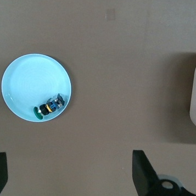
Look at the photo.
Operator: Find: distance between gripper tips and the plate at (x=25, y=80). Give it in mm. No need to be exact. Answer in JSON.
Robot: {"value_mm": 436}
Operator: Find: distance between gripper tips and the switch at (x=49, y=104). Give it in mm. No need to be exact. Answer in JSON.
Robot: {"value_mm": 394}
